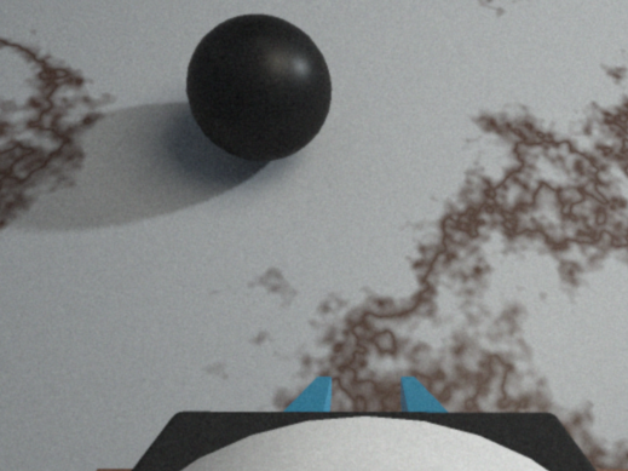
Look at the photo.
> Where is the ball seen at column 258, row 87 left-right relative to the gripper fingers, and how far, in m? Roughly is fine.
left by 0.04 meters
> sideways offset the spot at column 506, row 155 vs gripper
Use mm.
right by 63 millimeters
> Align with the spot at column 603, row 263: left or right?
right
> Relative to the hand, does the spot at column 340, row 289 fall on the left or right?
left
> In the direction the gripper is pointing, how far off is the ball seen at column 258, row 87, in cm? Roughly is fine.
7 centimeters
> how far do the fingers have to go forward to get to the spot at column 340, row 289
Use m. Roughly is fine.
0.08 meters
